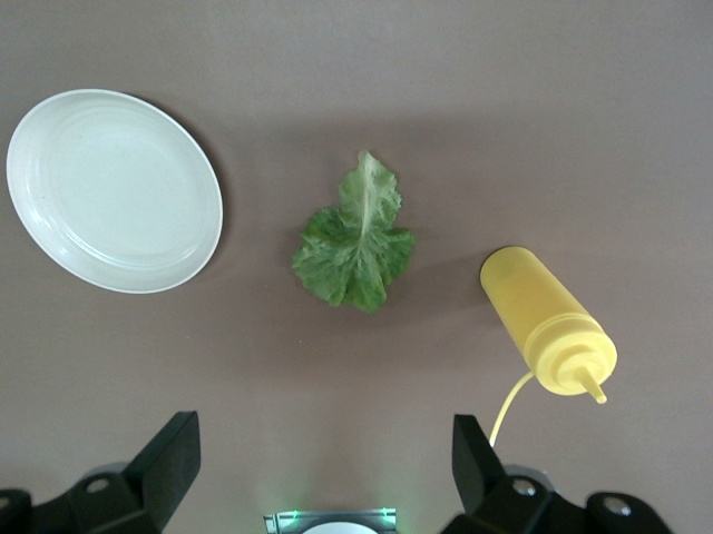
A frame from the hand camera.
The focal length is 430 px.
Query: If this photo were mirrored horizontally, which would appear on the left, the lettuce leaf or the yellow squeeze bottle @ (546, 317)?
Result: the yellow squeeze bottle
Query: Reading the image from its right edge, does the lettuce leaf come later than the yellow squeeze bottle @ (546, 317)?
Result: yes
